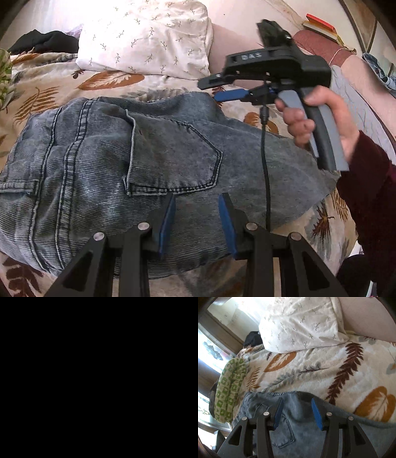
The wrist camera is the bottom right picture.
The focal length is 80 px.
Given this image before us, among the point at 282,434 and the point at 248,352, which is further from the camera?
the point at 248,352

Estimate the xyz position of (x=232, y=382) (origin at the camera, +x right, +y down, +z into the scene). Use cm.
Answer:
(-42.4, 2.0, 37.2)

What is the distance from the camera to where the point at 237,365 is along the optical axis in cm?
39.0

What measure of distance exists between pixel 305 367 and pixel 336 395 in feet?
0.398

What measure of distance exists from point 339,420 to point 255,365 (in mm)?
480

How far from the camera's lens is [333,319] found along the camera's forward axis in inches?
5.82

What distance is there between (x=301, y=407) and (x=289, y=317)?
10.05 inches

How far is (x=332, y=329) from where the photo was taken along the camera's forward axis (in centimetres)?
15.4

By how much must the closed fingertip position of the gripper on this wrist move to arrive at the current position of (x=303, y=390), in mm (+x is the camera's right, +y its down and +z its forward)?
(18, -9, 66)

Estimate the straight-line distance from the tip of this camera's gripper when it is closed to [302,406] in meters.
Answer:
0.024

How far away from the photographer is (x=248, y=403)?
20.3cm

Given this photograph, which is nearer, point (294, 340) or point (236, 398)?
point (294, 340)

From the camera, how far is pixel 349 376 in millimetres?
148

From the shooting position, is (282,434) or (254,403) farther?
(254,403)

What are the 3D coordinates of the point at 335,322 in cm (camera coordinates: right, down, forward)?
(11.1, -15.9, 14.7)

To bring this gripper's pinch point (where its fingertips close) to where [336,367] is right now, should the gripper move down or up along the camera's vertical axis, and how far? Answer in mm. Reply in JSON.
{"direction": "up", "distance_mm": 68}

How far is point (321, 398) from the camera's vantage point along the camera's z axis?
16.5 cm

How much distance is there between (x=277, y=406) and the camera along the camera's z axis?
9.1cm

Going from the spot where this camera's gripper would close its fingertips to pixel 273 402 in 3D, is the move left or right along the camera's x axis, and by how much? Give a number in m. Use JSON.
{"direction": "left", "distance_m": 0.061}

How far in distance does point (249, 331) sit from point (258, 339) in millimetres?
656

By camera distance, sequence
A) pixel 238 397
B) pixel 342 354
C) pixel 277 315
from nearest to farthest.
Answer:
pixel 342 354, pixel 277 315, pixel 238 397

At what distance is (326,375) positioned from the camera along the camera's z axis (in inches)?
7.06

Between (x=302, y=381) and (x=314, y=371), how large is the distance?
41 mm

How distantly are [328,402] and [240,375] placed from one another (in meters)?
0.517

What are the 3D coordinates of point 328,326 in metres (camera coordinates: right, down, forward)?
(0.087, -0.147, 0.157)

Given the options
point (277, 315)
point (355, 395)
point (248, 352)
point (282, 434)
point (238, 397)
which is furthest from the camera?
point (248, 352)

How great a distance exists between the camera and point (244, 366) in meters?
0.430
